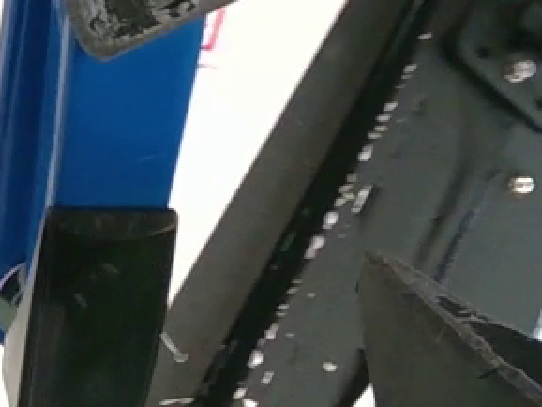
**depth from camera for the point at 426,173
Answer in centimetres. A rough figure will do.**
37

**What depth does the camera see the point at 222,92 at (centimetres)? A rough figure will do.**
33

**How far away from the viewer does the point at 98,265 sit (centimetres)? A rough figure will do.**
14

**how far is the point at 42,105 from the point at 115,332 in real life
Answer in centimetres. A rough figure will do.**
5

**Let me know the depth of the point at 42,105. Answer in centimetres. A rough figure will do.**
16

